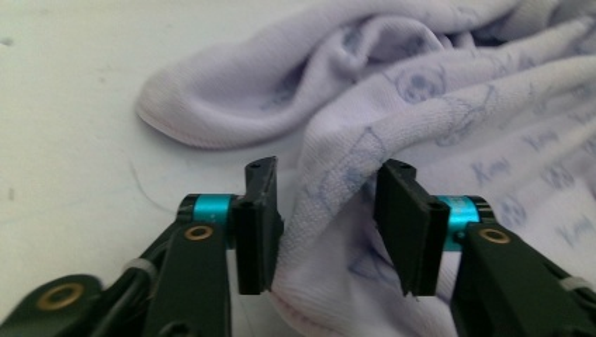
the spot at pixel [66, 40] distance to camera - 17.3 centimeters
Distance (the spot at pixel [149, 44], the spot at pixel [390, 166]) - 16.7 centimeters
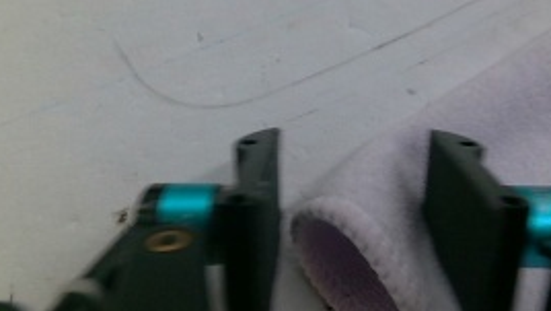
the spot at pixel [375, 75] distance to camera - 13.3 centimeters
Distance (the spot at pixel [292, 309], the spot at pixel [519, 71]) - 8.9 centimeters
